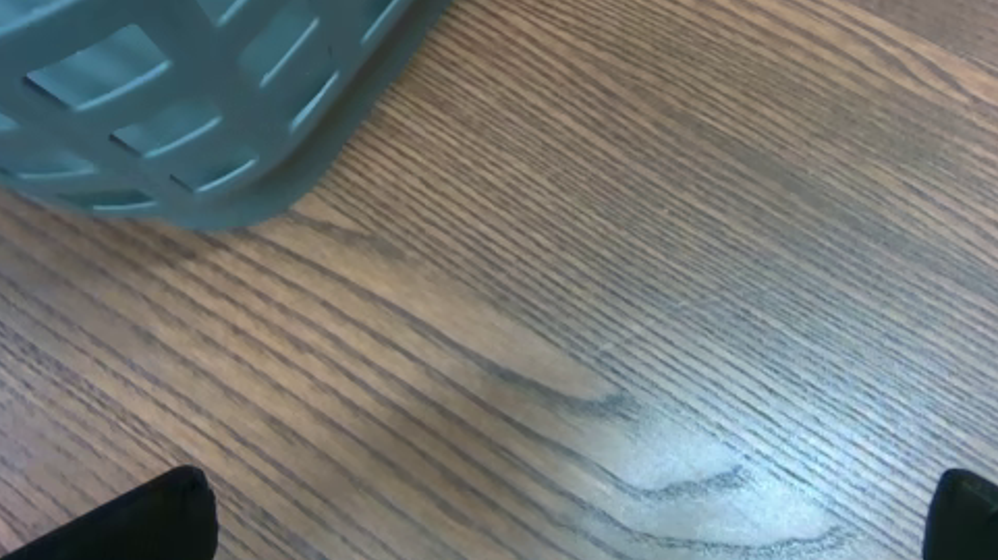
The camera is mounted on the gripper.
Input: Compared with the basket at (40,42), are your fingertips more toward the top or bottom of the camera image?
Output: The fingertips are closer to the bottom edge than the basket at (40,42).
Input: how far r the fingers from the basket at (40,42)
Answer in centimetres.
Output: I'd put it at 10.4 centimetres.
